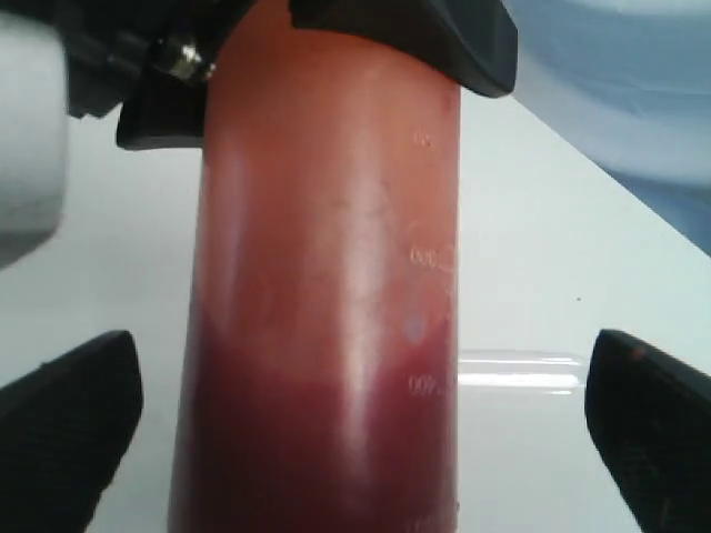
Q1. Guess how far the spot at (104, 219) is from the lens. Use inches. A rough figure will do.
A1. 15in

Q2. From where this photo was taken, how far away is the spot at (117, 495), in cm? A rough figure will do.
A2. 23cm

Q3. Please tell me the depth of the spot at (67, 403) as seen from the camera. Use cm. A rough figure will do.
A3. 9cm

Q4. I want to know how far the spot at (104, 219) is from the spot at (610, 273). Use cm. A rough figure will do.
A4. 35cm

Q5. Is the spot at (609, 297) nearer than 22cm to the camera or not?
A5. no

